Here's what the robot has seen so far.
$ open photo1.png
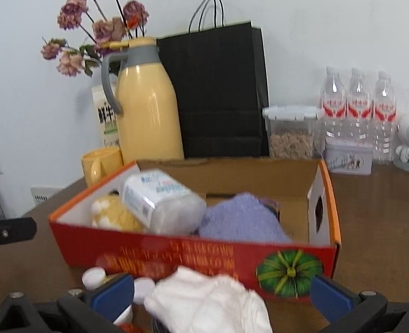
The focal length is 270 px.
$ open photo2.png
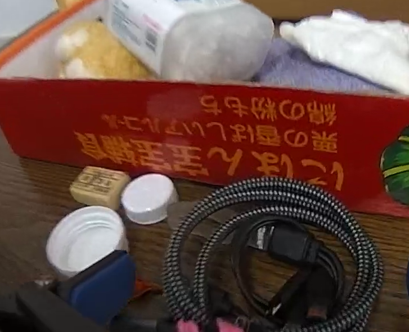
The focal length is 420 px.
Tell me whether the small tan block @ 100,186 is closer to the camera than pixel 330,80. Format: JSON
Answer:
{"value": false}
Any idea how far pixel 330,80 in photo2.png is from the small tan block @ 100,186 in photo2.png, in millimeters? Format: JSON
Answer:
{"value_mm": 136}
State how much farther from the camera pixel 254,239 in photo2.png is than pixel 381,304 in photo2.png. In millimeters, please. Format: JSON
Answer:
{"value_mm": 31}
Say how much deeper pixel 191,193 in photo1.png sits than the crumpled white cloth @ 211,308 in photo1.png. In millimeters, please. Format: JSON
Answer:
{"value_mm": 107}
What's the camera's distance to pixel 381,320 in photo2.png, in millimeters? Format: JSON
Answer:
{"value_mm": 148}
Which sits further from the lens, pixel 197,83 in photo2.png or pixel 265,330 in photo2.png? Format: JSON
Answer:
{"value": "pixel 197,83 in photo2.png"}
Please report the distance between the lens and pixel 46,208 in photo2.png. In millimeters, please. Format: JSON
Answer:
{"value_mm": 246}
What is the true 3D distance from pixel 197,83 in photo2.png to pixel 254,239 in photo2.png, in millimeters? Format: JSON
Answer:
{"value_mm": 72}
